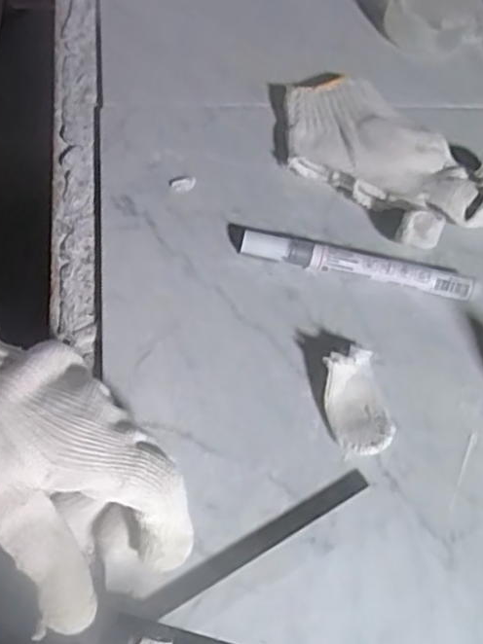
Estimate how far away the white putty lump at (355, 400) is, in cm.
35.9
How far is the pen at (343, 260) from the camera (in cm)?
40.9
